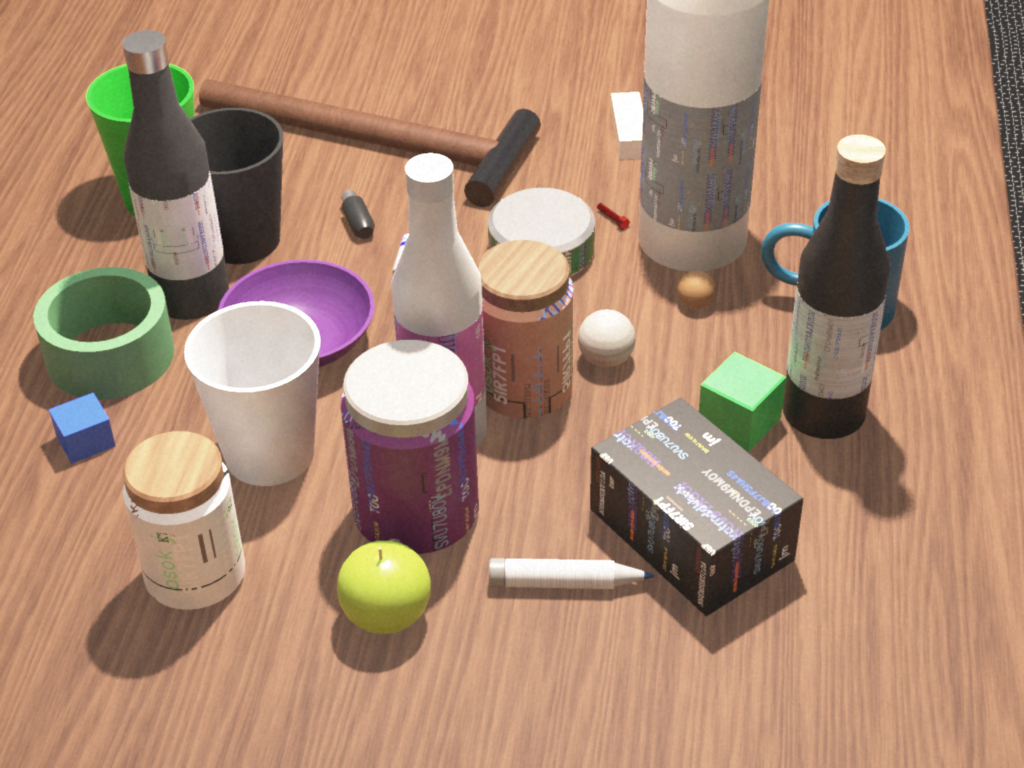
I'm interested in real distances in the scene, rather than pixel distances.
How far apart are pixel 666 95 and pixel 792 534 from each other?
1.147 ft

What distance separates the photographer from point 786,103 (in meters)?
1.559

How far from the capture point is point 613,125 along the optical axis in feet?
5.046

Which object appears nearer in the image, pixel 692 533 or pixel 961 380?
pixel 692 533

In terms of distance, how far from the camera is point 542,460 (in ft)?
4.076

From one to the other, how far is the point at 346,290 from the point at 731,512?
385 mm

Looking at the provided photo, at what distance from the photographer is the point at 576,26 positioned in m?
1.659

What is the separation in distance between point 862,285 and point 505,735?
37.5 centimetres

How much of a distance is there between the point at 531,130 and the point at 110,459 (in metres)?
0.477

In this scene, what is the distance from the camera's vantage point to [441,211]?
111.8 centimetres

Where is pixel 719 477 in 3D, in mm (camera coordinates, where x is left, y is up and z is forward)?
(-135, -61, 1142)

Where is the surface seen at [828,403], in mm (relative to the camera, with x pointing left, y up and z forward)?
(-221, -14, 1229)

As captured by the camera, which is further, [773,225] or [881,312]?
[773,225]

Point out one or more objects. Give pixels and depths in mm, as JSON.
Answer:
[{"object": "cube", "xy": [743, 399], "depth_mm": 1221}, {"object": "ball", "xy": [606, 338], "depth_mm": 1282}]

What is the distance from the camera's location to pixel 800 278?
118.4cm

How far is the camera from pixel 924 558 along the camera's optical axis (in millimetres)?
1169

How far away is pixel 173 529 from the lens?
108.9cm

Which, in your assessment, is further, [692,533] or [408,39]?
[408,39]
